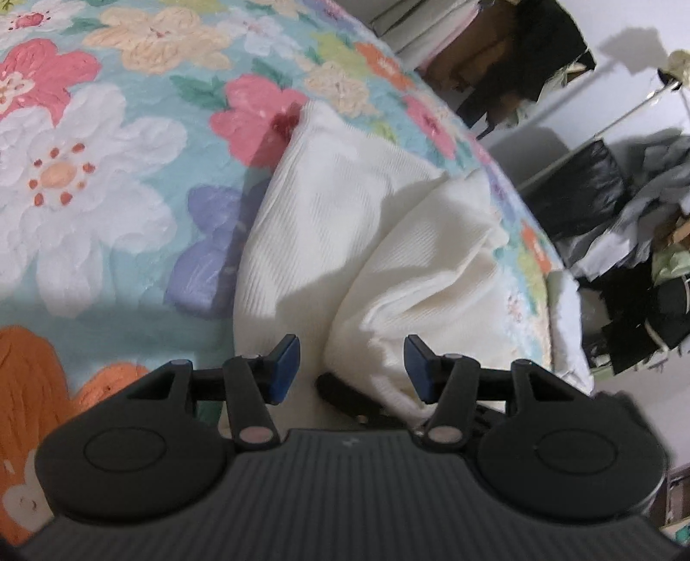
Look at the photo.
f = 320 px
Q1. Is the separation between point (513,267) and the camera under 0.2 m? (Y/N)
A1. N.

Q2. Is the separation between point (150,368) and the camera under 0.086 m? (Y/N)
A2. N.

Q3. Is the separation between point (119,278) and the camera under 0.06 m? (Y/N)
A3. N.

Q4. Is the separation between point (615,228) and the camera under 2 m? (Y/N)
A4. Y.

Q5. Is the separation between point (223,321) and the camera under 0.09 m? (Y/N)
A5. N.

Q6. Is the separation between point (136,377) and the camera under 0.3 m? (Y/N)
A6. Y.

